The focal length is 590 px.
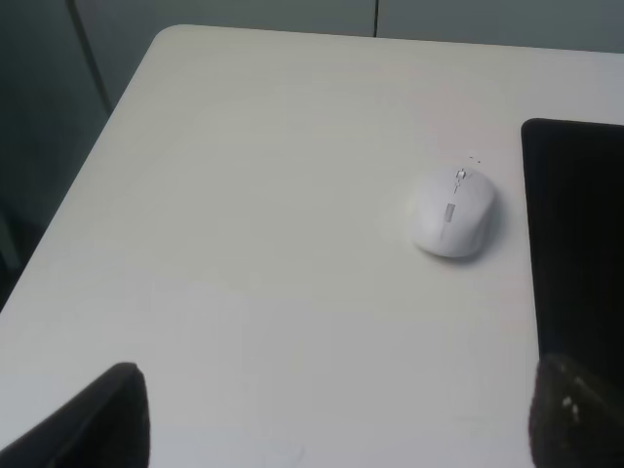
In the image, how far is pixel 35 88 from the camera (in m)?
0.892

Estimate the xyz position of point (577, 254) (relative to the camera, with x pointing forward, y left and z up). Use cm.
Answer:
(46.3, -20.7, -1.9)

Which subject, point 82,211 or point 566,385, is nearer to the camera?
point 566,385

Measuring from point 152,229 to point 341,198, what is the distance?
16.1 cm

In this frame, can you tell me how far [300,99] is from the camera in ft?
1.962

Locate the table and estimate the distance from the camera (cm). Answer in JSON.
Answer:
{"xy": [245, 245], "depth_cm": 47.8}

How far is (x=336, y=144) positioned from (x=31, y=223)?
825mm

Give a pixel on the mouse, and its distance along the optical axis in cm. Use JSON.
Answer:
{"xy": [453, 214], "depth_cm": 46.5}

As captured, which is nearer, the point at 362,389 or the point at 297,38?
the point at 362,389

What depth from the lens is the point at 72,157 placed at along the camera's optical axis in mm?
1006

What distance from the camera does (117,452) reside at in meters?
0.096

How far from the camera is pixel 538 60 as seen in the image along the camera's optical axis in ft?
2.104

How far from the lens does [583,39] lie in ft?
2.286

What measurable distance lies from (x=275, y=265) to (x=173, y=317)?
0.087 m

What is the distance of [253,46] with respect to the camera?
658 millimetres

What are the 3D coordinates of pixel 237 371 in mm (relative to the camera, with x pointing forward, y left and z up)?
(408, 50, -97)

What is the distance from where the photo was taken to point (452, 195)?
477mm

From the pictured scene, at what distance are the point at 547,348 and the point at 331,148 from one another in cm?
25.6

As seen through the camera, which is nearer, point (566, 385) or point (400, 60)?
point (566, 385)
